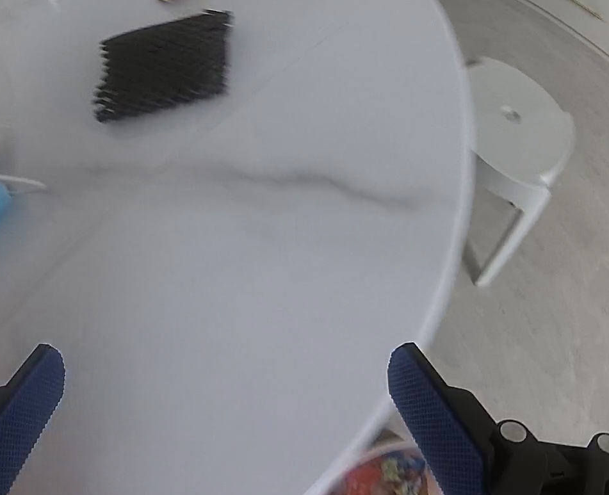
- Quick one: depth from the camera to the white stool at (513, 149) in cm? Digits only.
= 62.1
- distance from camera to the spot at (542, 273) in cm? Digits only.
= 96.3
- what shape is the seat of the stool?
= round
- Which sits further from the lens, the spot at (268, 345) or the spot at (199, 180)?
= spot at (199, 180)
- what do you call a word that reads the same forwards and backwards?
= a word that reads the same both ways is called a palindrome.
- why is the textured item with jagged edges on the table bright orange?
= it's not orange, the textured item on the table is black.
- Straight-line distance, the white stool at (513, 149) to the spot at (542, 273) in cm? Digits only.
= 51.0
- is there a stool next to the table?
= yes, there is
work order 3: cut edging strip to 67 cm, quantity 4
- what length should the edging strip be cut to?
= the edging strip should be cut to 67 cm.
